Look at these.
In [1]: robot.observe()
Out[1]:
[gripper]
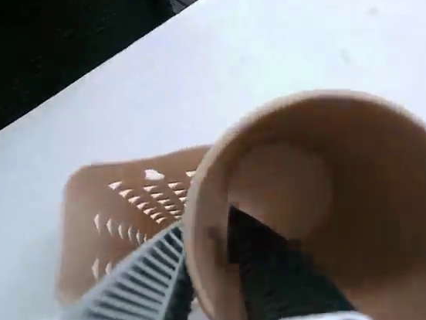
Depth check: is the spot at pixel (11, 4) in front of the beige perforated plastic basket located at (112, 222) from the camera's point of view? No.
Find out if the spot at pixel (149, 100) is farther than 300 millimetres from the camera Yes.
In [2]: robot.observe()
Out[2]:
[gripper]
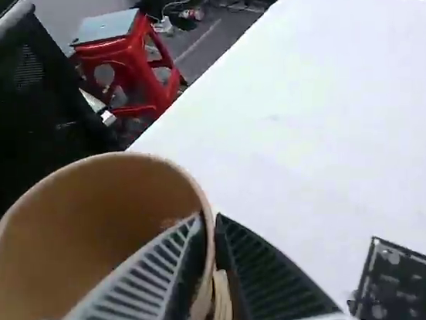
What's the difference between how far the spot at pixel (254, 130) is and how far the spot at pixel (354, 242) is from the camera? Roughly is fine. 117 millimetres.
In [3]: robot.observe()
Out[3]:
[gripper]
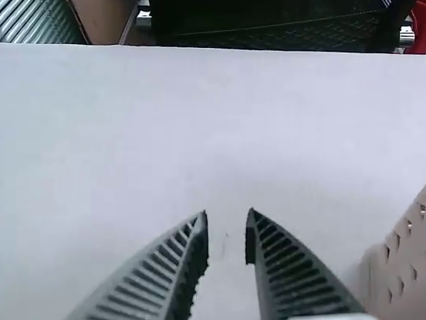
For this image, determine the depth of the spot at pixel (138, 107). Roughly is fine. 327 millimetres.
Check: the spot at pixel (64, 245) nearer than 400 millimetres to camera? Yes.
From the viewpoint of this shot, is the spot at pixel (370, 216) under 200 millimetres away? No.
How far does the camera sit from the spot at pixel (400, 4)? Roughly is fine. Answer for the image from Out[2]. 491 millimetres.
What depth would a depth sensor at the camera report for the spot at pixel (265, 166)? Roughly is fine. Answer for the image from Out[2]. 407 millimetres.
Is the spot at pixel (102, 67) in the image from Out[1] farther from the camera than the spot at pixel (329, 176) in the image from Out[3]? Yes.
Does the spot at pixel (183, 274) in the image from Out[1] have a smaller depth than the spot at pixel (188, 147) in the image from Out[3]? Yes.
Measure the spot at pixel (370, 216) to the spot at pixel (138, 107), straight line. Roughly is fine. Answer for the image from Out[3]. 219 millimetres.
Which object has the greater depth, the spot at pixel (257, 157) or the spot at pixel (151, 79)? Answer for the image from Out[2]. The spot at pixel (151, 79).
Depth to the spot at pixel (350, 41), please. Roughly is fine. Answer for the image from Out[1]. 363 millimetres.
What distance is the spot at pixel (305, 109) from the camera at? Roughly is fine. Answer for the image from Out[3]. 327 millimetres.
